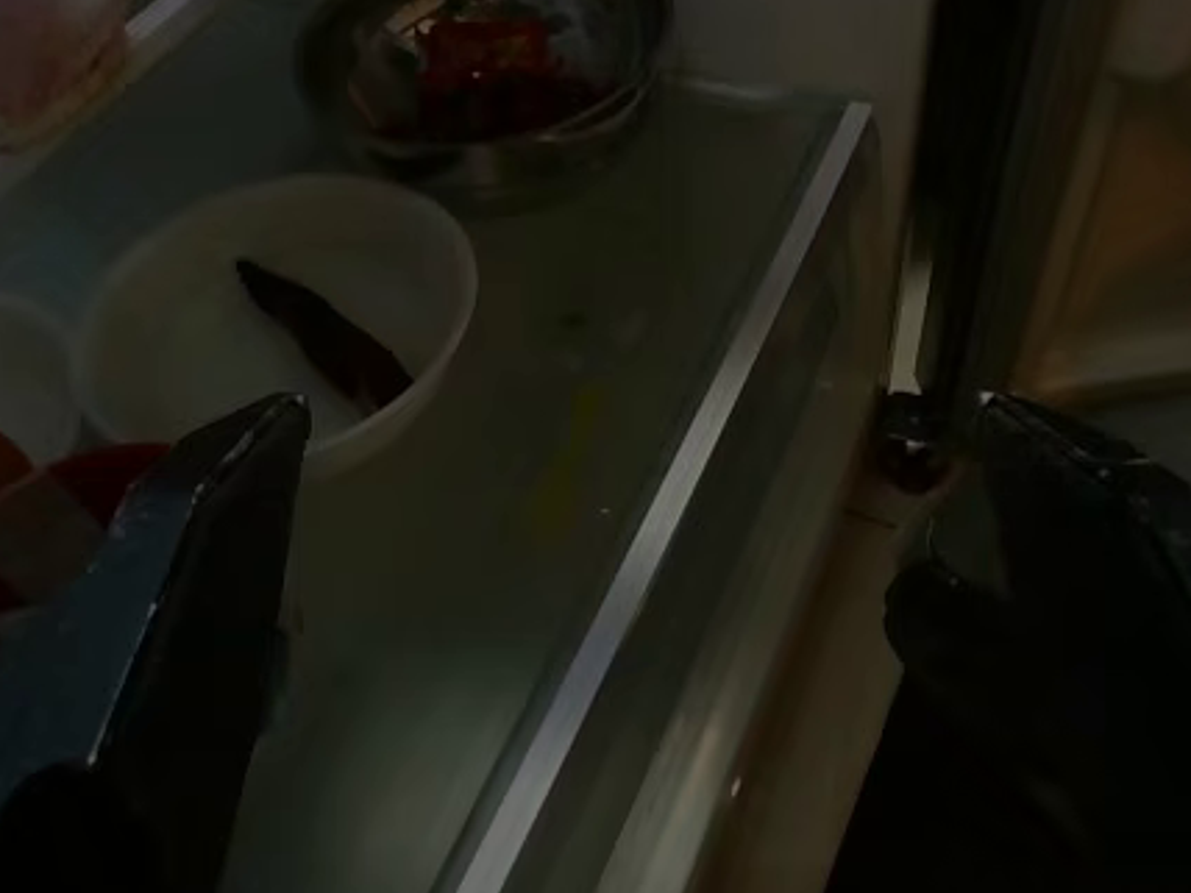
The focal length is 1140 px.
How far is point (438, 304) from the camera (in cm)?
46.8
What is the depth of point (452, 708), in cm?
38.3
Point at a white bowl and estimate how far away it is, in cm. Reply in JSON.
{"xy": [176, 349], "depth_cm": 47.0}
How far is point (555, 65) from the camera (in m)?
0.558
